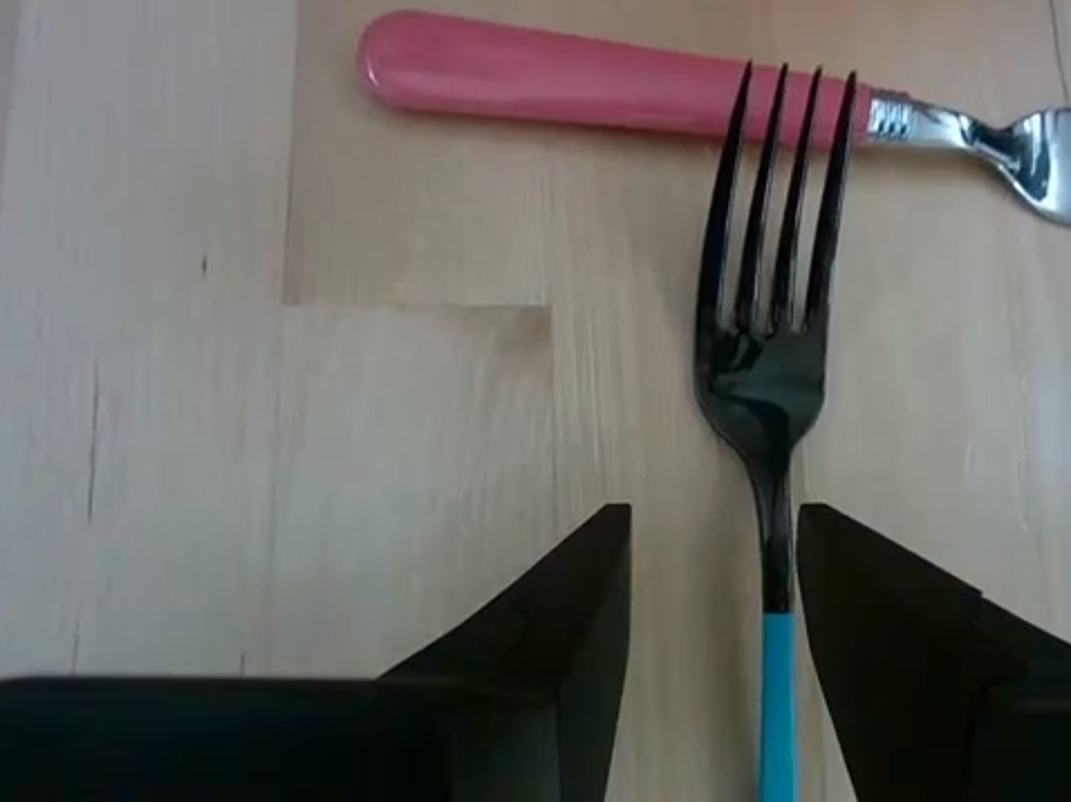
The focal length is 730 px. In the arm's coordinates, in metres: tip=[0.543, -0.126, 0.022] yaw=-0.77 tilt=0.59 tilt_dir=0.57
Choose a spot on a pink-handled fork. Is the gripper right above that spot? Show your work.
Pink-handled fork: pixel (662, 86)
Where the gripper would land: (684, 539)
Offset right in the picture ≈ -0.005 m
Offset up in the picture ≈ 0.083 m
Picture right, in the arm's axes = (cos(yaw), sin(yaw)) = (cos(-0.77), sin(-0.77)) = (0.718, -0.696)
Picture up, in the arm's axes = (-sin(yaw), cos(yaw)) = (0.696, 0.718)
Move = offset right × picture right + offset up × picture up = -0.005 × (0.718, -0.696) + 0.083 × (0.696, 0.718) = (0.054, 0.063) m
New position = tip + move = (0.543, -0.126) + (0.054, 0.063) = (0.597, -0.063) m
Distance to move = √(0.054² + 0.063²) = 0.083 m
Lined up (within 0.02 m)? 0.083 ≥ 0.02, so no
